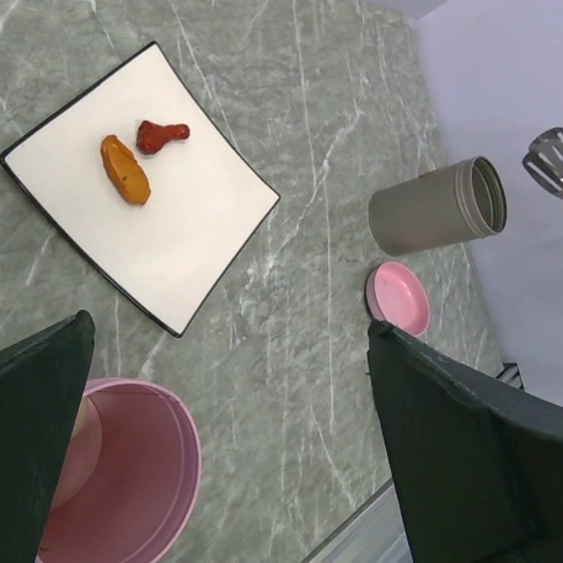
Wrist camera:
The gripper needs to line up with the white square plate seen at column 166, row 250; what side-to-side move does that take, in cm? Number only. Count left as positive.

7.6

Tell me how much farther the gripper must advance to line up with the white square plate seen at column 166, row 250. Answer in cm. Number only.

23.1

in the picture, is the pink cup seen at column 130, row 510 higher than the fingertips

No

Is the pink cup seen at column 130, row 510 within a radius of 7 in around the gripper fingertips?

No

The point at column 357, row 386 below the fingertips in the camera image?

Yes

